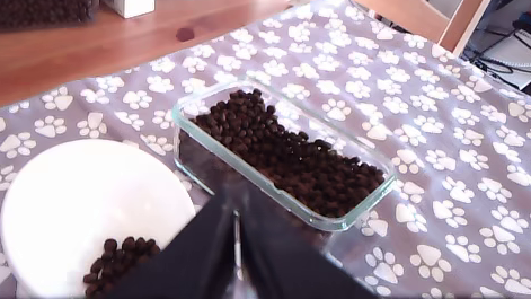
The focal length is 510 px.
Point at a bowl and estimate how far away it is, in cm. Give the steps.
Location: (81, 194)
Edge pixels: (8, 258), (161, 163)
Size in pixels = sqrt((161 - 8)^2 + (258 - 163)^2) = 180 px
True size: about 12.6 cm
Depth = focal length * true size / size in pixels = 510 * 12.6 / 180 = 35.7 cm
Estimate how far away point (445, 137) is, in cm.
59.1
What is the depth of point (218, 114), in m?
0.487
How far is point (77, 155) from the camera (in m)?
0.368
